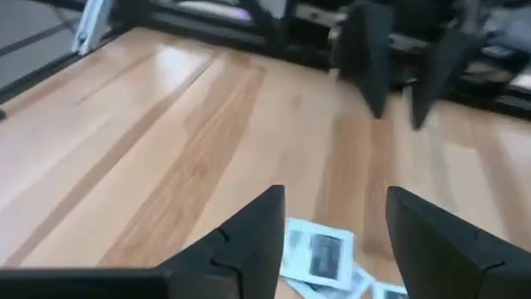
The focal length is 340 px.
> Using the camera on the wrist, should the hand be nudged up or down to point right at the white packet at (316, 263)?
down
> How far should the end effector advance along its axis to be level with the white packet at (316, 263)? (Unit: inches)
about 4.2 inches
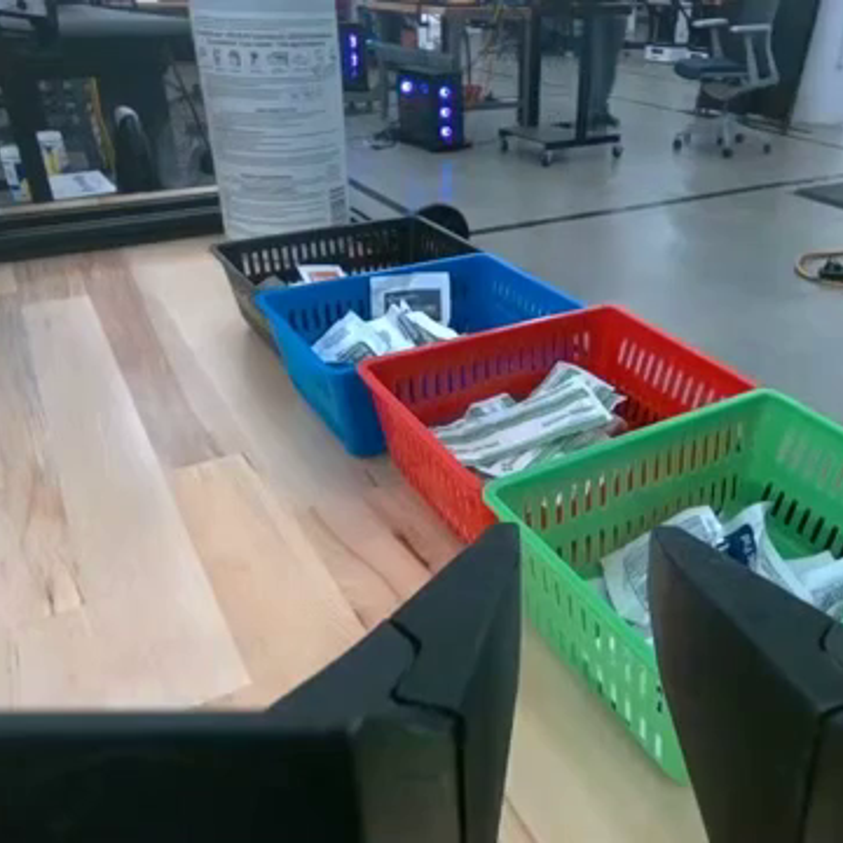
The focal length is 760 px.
> How far should the end effector advance along its axis to be level with the green bin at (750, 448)? (Unit: inches)
about 8.6 inches
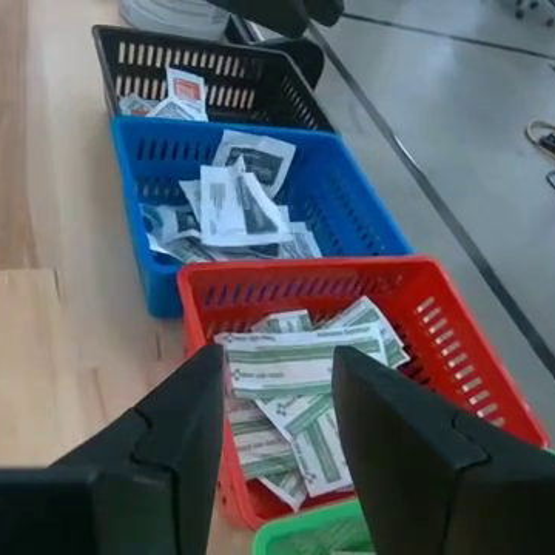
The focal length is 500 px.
> How far should the end effector advance along its axis to be level with the black bin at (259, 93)? (Unit: inches)
about 13.6 inches
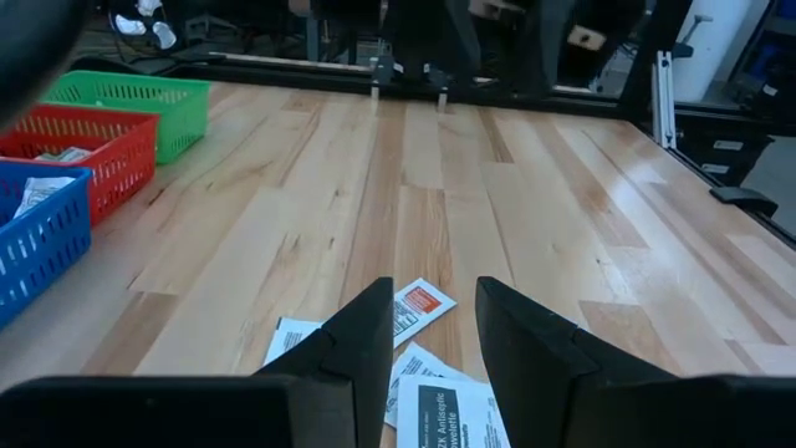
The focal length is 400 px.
> How far should the end effector advance along its axis to be level with the blue bin at (45, 238)? (Unit: inches)
about 4.9 inches
